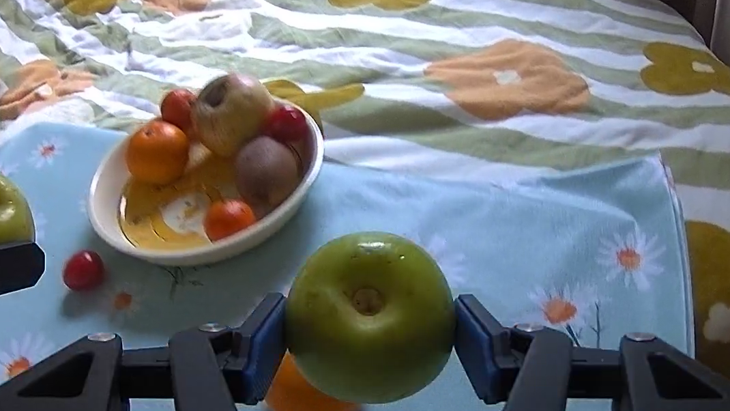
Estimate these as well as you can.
(1) Using a camera frame where z increases straight out from the lens, is the z value of the round green apple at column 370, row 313 larger than that of the large orange at column 157, row 150?
Solution: no
(2) If this photo were rotated a quarter turn counterclockwise, would the round green apple end up below or above the large orange at column 157, row 150?
Solution: above
(3) For a person facing the camera, which one is on their right, the large orange at column 157, row 150 or the round green apple?
Solution: the large orange
(4) If the picture were mirrored top-to-bottom, would the large orange at column 157, row 150 then sit nearer the top edge than the round green apple?
Solution: no
(5) Suppose a depth-based mist overlay is applied to the picture. Which of the round green apple or the large orange at column 157, row 150 would be hidden more by the mist?
Solution: the large orange
